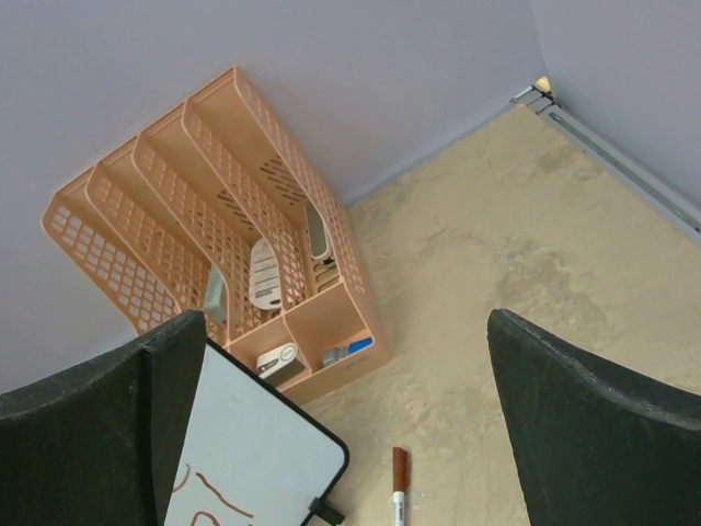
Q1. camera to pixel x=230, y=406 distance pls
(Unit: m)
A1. 0.436 m

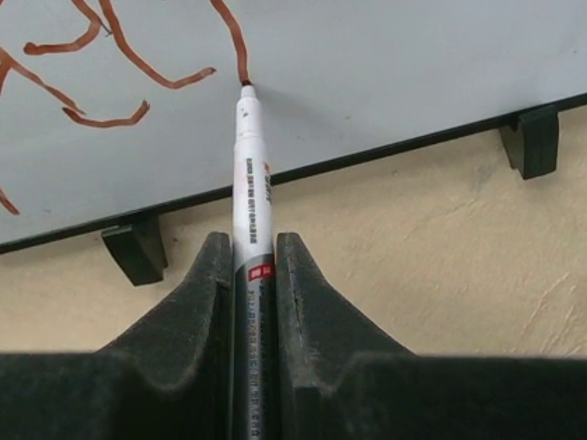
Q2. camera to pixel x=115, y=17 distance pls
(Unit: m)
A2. 0.171 m

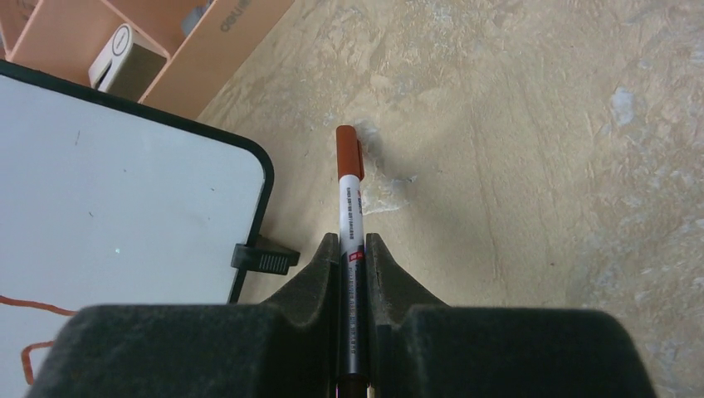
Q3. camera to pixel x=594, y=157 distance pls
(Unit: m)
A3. 0.149 m

